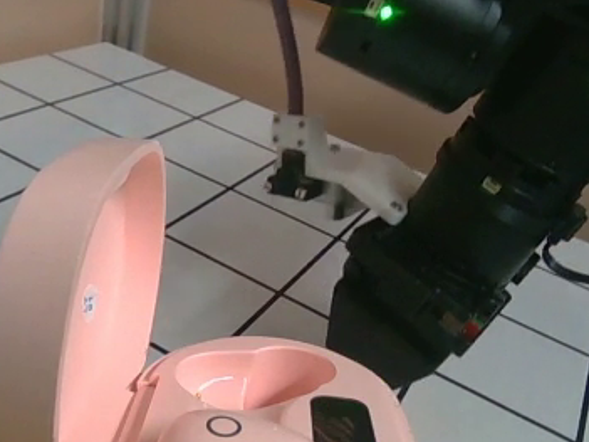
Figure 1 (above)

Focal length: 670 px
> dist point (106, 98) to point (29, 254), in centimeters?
approximately 62.6 centimetres
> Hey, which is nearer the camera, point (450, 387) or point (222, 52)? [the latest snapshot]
point (450, 387)
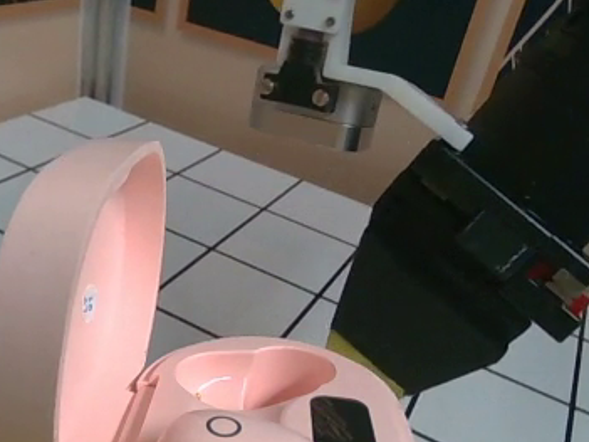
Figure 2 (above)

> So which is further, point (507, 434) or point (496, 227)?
point (507, 434)
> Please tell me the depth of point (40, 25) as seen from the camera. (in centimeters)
approximately 73.1 centimetres
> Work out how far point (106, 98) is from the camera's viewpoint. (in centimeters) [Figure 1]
approximately 65.2 centimetres
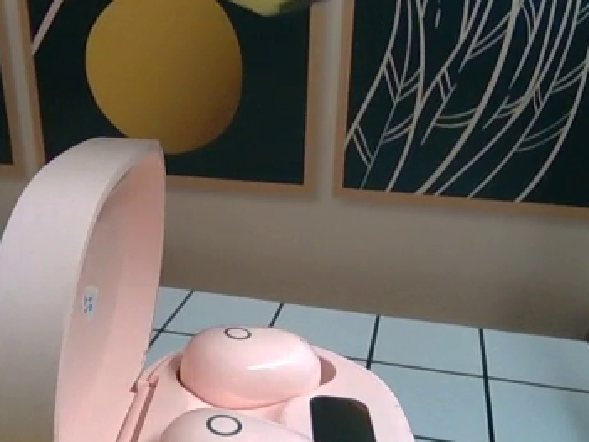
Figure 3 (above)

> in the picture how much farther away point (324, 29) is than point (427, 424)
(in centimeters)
approximately 16.1 centimetres
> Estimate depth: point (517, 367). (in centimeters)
approximately 59.6 centimetres
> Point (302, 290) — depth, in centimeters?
approximately 76.0 centimetres
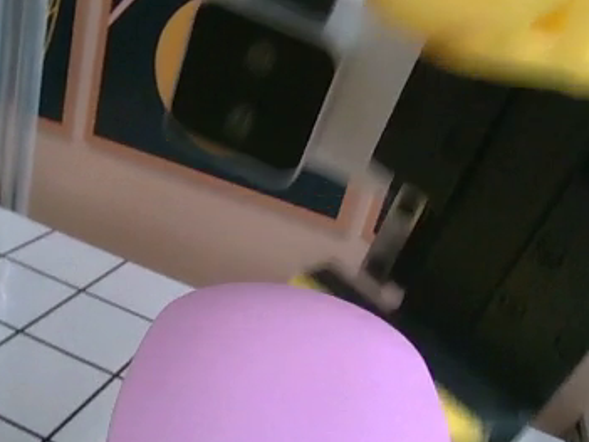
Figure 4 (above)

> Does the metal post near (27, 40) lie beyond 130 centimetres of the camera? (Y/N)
N
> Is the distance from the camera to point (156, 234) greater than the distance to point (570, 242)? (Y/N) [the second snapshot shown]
N
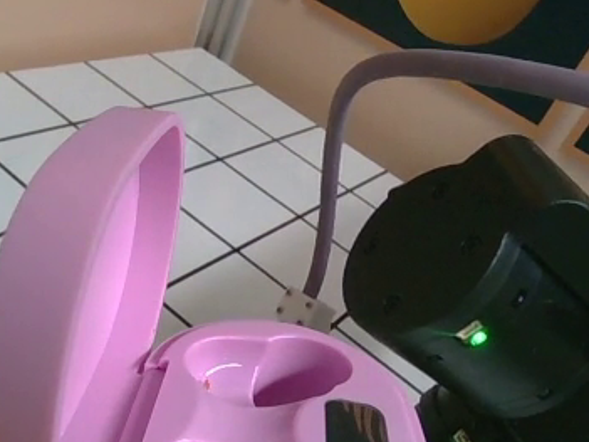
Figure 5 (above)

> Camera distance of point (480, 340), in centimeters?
approximately 17.8 centimetres
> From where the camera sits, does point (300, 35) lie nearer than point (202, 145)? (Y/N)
N
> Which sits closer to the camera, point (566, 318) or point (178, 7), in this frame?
point (566, 318)
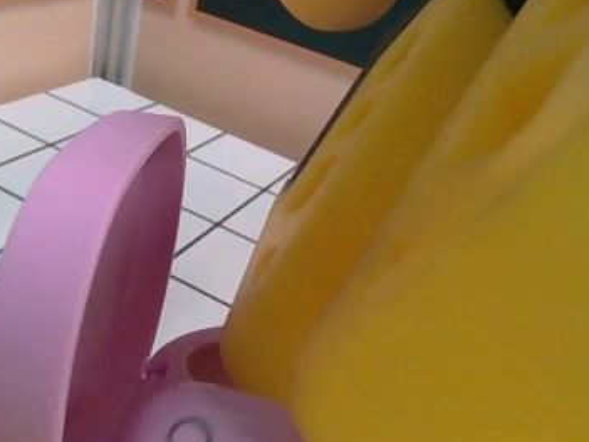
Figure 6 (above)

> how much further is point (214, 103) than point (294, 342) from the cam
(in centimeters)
approximately 79.5 centimetres
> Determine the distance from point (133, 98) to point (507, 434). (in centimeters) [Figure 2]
approximately 61.1 centimetres
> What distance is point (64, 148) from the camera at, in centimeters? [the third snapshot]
approximately 76.0 centimetres
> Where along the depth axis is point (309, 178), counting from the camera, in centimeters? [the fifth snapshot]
approximately 68.7 centimetres
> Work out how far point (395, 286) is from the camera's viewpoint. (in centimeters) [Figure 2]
approximately 21.6 centimetres
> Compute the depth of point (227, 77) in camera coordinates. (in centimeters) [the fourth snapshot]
approximately 18.4 centimetres
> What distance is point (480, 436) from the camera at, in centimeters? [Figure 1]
approximately 37.1 centimetres
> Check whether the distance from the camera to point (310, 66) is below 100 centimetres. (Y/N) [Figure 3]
Y
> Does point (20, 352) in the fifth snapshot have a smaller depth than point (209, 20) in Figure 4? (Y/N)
Y
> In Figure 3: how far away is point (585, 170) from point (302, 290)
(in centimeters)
approximately 31.2 centimetres
